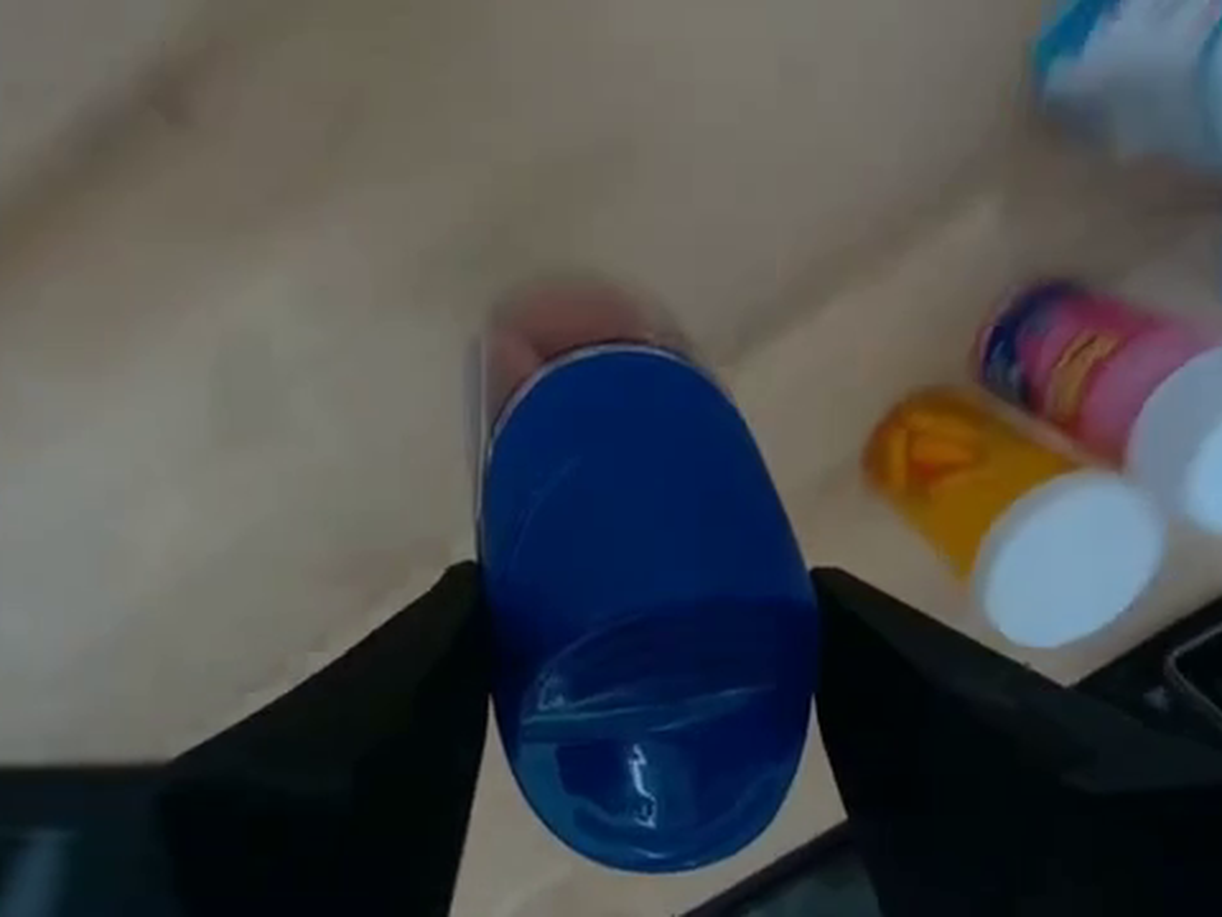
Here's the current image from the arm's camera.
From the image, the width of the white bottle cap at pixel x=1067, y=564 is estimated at 1.7 inches.
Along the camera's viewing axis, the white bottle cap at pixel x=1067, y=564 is 7.4 inches out.
